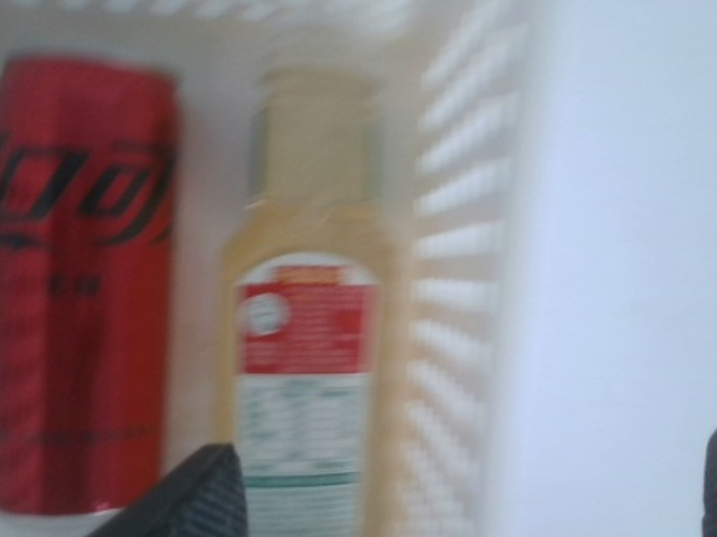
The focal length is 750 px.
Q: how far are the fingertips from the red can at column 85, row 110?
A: 17.7 centimeters
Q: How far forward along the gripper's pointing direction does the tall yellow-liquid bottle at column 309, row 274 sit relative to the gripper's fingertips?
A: 11.8 centimeters
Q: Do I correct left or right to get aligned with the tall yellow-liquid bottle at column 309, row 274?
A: left
